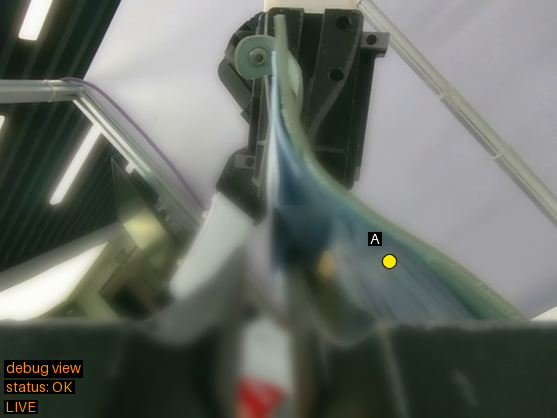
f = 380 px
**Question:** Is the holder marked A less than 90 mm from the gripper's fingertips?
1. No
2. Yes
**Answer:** 2

